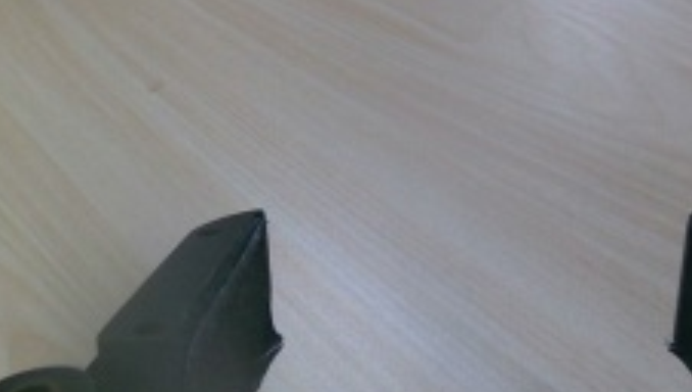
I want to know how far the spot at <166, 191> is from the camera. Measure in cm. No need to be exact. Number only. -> 21
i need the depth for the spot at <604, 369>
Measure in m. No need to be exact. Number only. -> 0.14
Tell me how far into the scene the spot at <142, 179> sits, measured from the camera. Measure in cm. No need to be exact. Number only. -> 22
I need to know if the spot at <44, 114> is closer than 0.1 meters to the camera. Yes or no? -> No.
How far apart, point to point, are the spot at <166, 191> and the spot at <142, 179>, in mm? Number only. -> 12
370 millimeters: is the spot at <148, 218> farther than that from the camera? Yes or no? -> No.
